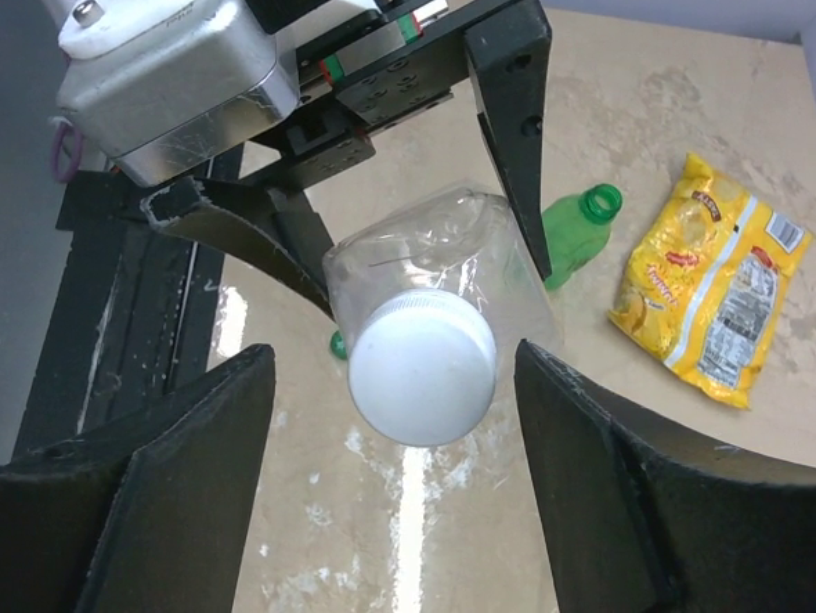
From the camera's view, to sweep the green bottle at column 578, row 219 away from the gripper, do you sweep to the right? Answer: Yes.
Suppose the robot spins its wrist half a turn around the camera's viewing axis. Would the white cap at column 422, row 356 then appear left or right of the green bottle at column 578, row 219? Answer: Right.
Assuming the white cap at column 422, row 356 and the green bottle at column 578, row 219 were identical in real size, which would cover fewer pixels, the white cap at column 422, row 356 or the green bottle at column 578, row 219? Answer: The green bottle.
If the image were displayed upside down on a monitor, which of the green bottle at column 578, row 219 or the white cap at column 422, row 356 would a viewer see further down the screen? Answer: The green bottle.
